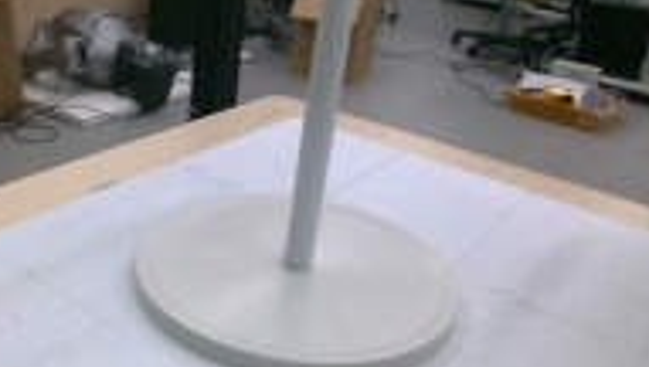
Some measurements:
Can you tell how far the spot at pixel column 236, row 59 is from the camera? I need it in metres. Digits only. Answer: 1.597
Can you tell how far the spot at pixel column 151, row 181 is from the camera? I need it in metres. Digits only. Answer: 0.598
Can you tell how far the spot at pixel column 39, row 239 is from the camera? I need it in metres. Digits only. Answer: 0.486
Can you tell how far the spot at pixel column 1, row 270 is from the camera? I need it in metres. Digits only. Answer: 0.445
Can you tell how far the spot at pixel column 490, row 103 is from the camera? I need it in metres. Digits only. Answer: 3.245
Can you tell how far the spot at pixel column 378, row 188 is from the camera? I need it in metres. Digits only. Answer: 0.648
